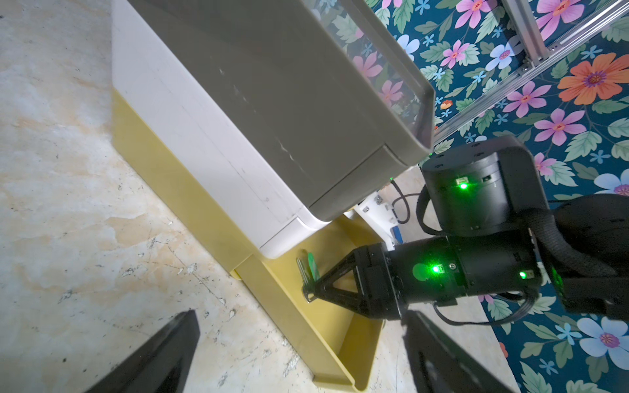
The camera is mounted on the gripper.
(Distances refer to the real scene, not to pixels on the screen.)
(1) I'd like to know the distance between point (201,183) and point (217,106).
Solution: 70 millimetres.
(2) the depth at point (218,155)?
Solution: 155 millimetres.
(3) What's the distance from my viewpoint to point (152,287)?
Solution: 194 millimetres.
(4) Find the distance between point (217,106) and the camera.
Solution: 135 millimetres.
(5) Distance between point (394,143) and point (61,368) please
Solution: 245 millimetres.
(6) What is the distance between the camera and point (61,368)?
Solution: 146 millimetres.
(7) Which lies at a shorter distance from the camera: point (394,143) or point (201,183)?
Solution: Point (394,143).
